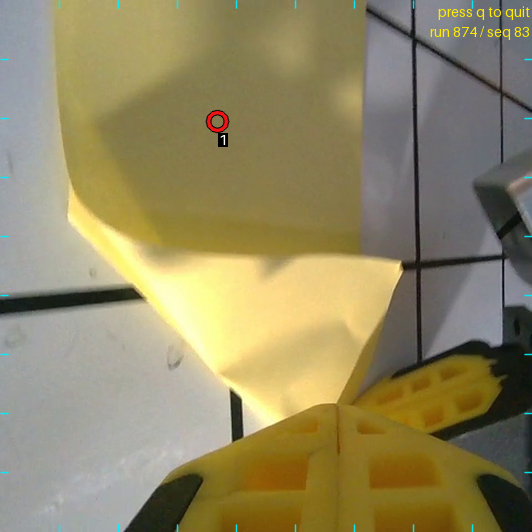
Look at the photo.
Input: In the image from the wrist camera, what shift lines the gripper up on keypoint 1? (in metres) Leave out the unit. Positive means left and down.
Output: (0.031, -0.055)
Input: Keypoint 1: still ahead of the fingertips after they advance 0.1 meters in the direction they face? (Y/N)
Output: N.
